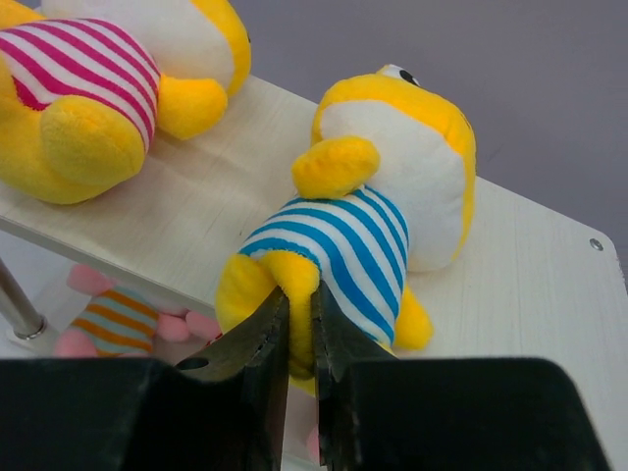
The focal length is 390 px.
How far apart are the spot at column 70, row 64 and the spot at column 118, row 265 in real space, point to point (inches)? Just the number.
3.7

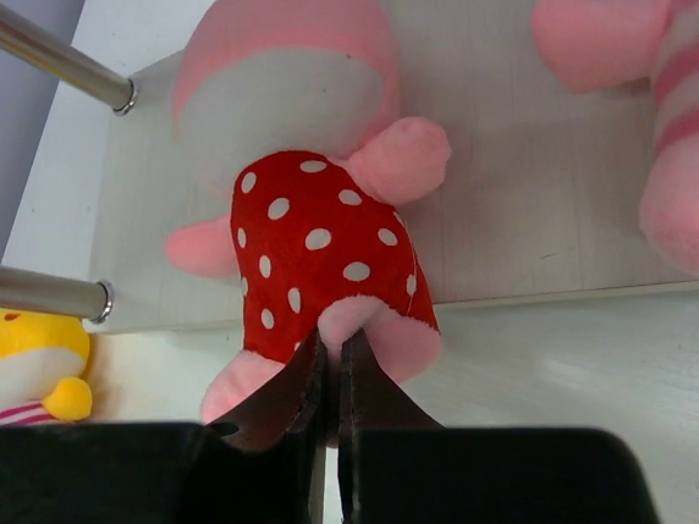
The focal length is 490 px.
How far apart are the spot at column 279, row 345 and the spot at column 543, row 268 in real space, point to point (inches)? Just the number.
4.1

